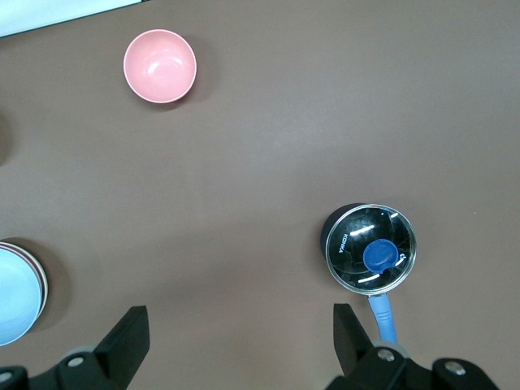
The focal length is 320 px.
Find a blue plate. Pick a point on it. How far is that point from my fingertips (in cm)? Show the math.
Where the fingertips would meet: pixel (241, 310), depth ≈ 16.4 cm
Blue plate: pixel (13, 296), depth ≈ 63.7 cm
Forward = object depth − fingertip depth = 63.7 − 16.4 = 47.3 cm
Right of the fingertips ≈ -49.7 cm
Down from the fingertips ≈ 14.5 cm
Total distance = √(forward² + right² + down²) = √(47.3² + (-49.7)² + 14.5²) = 70.1 cm
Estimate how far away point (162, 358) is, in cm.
68.8
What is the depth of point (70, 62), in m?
0.637
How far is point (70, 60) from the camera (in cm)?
63.7
